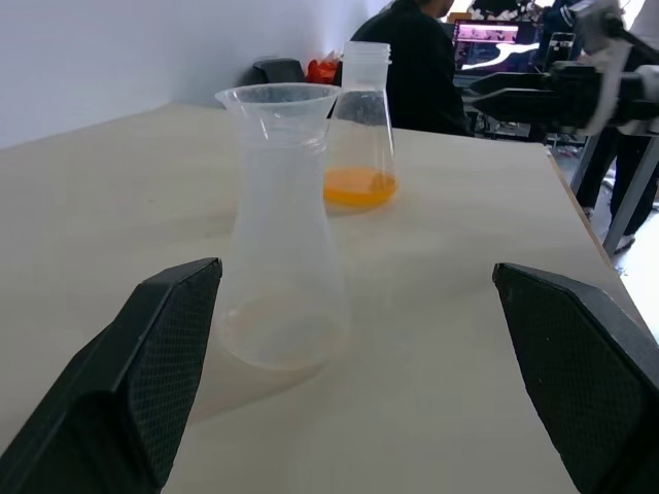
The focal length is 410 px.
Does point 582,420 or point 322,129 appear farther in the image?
point 322,129

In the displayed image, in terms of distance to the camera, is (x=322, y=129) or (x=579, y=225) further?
(x=579, y=225)

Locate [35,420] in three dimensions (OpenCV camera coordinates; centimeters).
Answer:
(-4.0, 2.3, 5.4)

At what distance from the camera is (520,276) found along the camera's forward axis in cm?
9.1

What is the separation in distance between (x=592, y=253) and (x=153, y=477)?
41.8cm

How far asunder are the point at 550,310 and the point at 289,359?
171 mm

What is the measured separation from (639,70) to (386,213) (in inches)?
9.51

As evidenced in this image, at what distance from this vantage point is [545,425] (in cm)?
7.9

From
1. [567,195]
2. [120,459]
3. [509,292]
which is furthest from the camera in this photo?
[567,195]

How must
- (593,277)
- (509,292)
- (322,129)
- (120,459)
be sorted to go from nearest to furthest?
1. (120,459)
2. (509,292)
3. (322,129)
4. (593,277)

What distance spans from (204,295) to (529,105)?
0.341m

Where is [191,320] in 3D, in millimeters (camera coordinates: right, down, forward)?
(-27, 14, 78)

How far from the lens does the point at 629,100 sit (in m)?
0.319

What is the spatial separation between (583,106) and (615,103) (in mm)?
24

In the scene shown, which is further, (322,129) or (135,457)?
(322,129)

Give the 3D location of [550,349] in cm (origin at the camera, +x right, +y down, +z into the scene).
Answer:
(4.2, 2.0, 7.7)

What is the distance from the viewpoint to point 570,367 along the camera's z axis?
0.070m

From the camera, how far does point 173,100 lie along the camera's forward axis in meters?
0.801

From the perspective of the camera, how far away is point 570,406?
70 millimetres

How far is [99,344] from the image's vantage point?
0.062 metres

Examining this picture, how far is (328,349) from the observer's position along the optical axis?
23.7 centimetres

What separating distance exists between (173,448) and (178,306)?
0.082ft

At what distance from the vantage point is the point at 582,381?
0.068m
